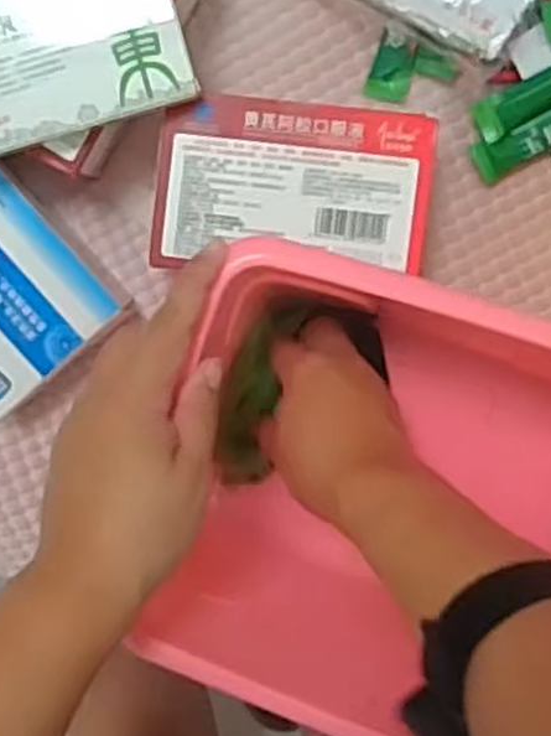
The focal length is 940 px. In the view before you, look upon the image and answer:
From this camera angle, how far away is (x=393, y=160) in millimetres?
465

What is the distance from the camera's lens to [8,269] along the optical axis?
1.612 feet

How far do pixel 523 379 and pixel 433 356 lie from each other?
5.1cm

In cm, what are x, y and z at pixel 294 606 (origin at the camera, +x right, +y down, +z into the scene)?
(0.9, 13.7, 56.8)

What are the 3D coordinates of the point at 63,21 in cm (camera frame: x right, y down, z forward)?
(-10.2, -16.6, 42.9)

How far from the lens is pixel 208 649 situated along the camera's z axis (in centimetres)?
54.9

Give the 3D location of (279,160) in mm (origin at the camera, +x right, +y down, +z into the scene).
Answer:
(2, -104, 463)

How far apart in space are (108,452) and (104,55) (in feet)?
0.64

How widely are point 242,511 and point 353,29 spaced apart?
0.29 metres

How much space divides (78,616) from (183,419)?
3.41 inches

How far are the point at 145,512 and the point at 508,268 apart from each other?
0.28m

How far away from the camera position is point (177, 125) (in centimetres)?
46.1

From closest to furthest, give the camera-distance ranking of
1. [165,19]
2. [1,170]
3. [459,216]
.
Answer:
[165,19], [1,170], [459,216]

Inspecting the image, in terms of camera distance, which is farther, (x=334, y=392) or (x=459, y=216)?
(x=459, y=216)

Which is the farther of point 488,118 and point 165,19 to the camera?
point 488,118

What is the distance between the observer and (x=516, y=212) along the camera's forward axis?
0.54 meters

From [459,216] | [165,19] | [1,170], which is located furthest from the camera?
[459,216]

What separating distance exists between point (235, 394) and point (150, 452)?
0.16 m

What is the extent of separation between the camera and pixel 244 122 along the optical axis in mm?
460

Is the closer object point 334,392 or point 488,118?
point 334,392

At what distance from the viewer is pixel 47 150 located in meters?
0.46

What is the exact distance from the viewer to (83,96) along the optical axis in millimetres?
434

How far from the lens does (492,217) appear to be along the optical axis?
0.54 m
